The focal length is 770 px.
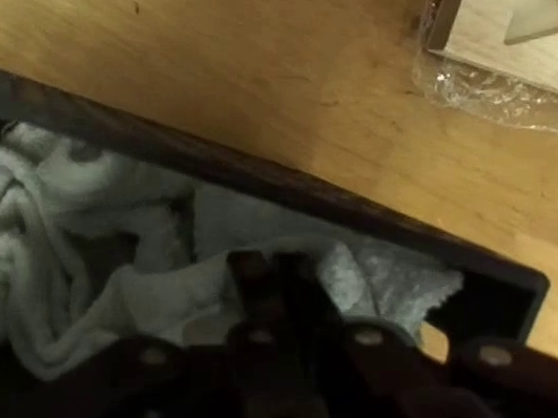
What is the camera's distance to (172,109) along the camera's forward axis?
0.266 metres

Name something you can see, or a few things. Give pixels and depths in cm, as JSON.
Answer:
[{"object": "grey-white towel", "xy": [22, 279], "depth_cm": 19.1}]

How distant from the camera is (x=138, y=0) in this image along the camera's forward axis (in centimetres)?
25.5

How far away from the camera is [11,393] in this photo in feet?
0.572

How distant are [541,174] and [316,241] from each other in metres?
0.172

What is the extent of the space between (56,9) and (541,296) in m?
0.171

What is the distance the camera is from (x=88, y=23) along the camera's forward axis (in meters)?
0.251

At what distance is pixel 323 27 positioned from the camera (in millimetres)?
277

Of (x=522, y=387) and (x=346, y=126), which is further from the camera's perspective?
(x=346, y=126)

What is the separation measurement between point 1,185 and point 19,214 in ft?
0.070

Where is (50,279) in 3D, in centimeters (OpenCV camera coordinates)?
(-6.1, 1.9, 20.0)

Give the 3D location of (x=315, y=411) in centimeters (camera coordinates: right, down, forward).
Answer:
(0.4, 2.6, 10.3)

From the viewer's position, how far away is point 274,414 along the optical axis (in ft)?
0.331

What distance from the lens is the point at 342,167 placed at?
0.291 m

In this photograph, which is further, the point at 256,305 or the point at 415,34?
the point at 415,34

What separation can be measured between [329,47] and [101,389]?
194mm

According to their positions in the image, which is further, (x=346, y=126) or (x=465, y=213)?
(x=465, y=213)

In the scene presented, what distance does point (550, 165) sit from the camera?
0.317 meters
